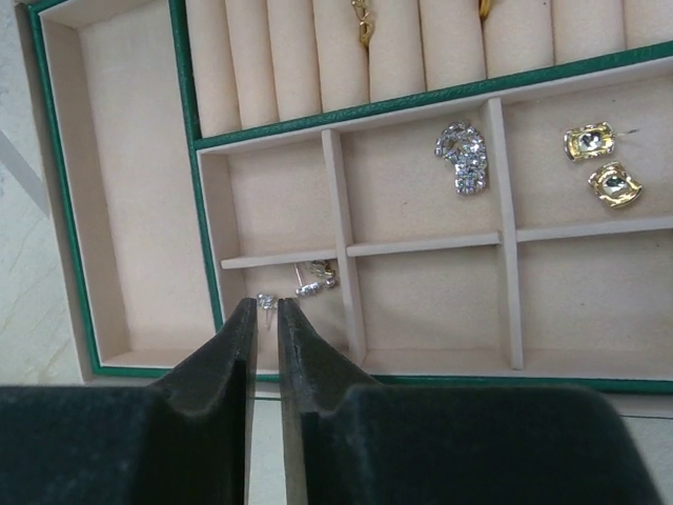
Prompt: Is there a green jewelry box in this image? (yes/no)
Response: Yes.

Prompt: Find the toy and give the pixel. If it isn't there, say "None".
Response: None

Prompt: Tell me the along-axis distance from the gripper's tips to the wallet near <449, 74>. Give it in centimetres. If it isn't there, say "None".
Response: None

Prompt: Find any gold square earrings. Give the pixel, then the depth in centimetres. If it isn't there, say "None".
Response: <615, 186>, 12.8 cm

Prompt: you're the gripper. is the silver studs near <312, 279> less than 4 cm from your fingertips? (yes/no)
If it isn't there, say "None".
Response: Yes.

